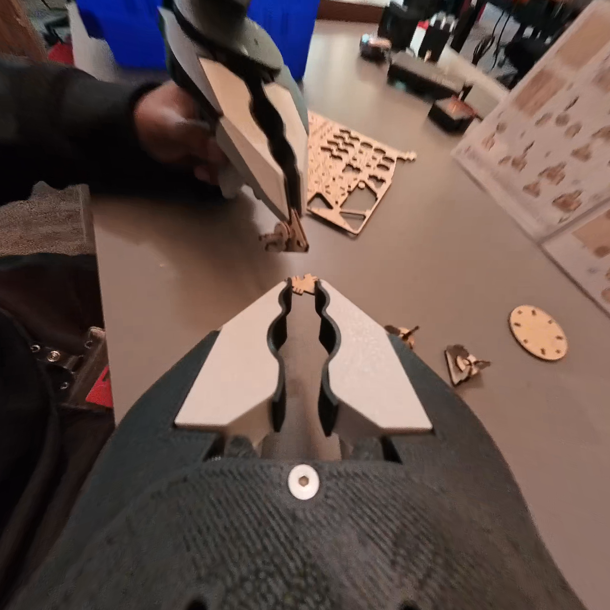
**Question:** Find the depth of the grey table at (429, 264). I need it in meters. No need to be exact.
**Answer:** Roughly 0.26 m.

**Question:** Find the depth of the small wooden triangular assembly at (287, 236). I need it in meters. No need to be exact.
**Answer:** Roughly 0.15 m.

**Question:** Find the depth of the surface at (373, 53). I need it in meters. No need to be exact.
**Answer:** Roughly 0.49 m.

**Question:** Find the depth of the surface at (498, 64). I need it in meters. No need to be exact.
**Answer:** Roughly 2.06 m.

**Question:** Find the depth of the surface at (551, 123). I need it in meters. No need to be exact.
**Answer:** Roughly 0.29 m.

**Question:** Find the depth of the surface at (75, 201). I need it in meters. No need to be exact.
**Answer:** Roughly 1.10 m.

**Question:** Checking: how far is the surface at (107, 518) from my camera right now? I need it in meters. No need to be exact.
**Answer:** Roughly 0.05 m.

**Question:** Compute the depth of the surface at (290, 44) in camera coordinates. I need it in meters. No need to be exact.
**Answer:** Roughly 0.37 m.

